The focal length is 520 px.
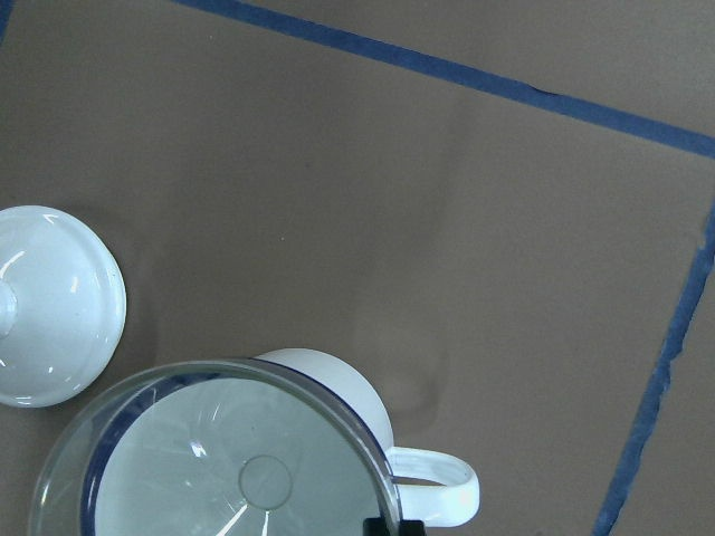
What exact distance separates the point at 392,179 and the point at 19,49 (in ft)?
0.747

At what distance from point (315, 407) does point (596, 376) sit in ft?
0.488

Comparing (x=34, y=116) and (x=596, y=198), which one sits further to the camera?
(x=34, y=116)

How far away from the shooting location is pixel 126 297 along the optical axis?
28.5 cm

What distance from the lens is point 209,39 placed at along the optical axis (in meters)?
0.280

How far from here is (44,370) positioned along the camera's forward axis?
276mm

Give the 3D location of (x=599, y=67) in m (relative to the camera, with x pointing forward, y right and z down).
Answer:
(0.254, 0.119, -0.100)

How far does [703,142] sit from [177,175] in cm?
26.7

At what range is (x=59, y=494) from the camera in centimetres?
19.4

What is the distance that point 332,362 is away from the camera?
26.6 centimetres

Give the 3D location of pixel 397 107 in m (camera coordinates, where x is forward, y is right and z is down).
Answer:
(0.267, 0.020, -0.084)

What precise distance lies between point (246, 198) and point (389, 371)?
119 millimetres

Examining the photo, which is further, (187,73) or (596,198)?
(187,73)

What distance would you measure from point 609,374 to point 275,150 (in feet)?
0.668

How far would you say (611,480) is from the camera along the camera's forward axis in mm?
253

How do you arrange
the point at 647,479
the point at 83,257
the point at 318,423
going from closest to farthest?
the point at 318,423 → the point at 647,479 → the point at 83,257

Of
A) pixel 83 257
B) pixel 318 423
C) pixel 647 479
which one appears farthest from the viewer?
pixel 83 257

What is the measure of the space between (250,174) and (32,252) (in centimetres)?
12.3

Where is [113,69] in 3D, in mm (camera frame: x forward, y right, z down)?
(287, -136, -111)

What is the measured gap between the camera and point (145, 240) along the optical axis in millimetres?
284

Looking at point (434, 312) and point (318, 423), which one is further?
point (434, 312)

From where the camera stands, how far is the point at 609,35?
25.4cm

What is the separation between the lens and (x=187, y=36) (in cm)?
28.2
